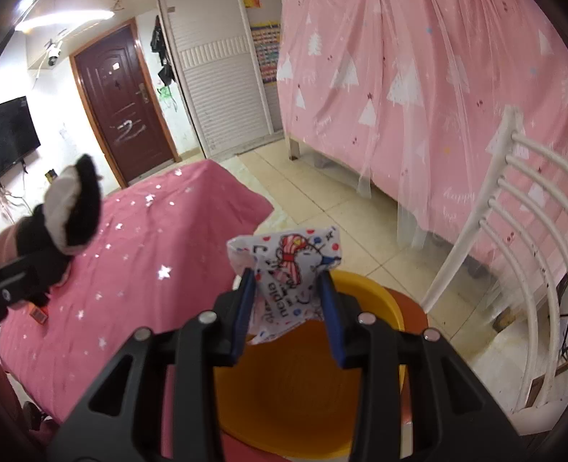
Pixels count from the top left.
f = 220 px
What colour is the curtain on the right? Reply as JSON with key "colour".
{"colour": "pink"}
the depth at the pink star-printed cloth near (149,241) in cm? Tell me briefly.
The depth of the pink star-printed cloth near (149,241) is 20.2 centimetres.
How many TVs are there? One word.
One
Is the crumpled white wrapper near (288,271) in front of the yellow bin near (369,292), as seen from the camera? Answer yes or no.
yes
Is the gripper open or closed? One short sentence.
The gripper is partly open, with its fingers apart around a wrapper.
